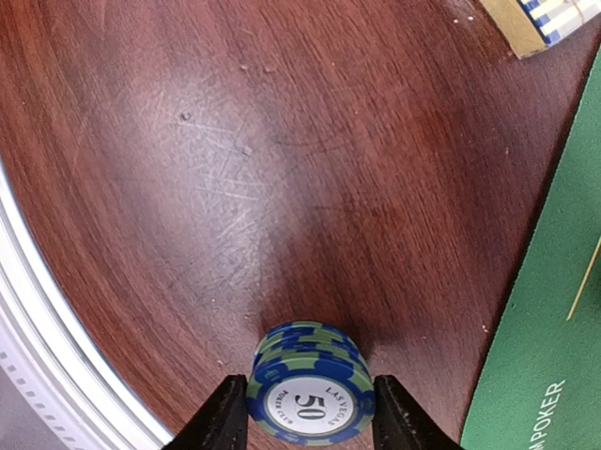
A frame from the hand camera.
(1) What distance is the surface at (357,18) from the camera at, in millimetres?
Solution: Looks like 80 millimetres.
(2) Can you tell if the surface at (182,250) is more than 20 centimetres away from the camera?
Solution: No
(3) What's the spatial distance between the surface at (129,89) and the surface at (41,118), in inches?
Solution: Roughly 2.0 inches in a straight line.
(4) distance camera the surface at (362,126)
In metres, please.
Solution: It's about 0.088 metres away.
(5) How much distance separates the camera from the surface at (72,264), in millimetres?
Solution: About 111 millimetres.
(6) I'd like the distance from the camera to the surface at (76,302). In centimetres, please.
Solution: About 11.6 centimetres from the camera.
